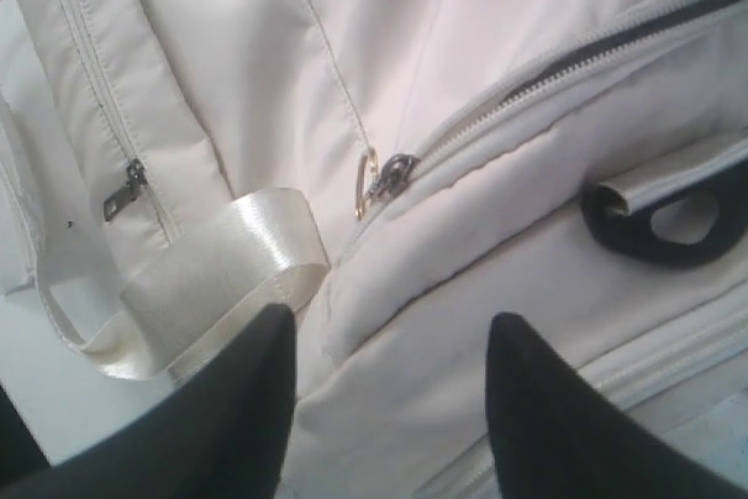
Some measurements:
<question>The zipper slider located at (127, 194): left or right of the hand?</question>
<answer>Left</answer>
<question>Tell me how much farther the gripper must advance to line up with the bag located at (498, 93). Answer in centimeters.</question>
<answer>~4.8 cm</answer>
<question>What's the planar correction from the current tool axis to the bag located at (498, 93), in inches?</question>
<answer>1.1 in to the right and 1.7 in up</answer>
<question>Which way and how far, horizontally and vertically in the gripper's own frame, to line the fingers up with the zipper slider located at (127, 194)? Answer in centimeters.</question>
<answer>12.0 cm to the left and 2.7 cm down</answer>
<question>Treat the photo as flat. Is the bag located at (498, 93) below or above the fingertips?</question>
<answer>Above</answer>
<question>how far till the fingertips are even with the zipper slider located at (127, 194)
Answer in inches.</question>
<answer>~6.4 in</answer>
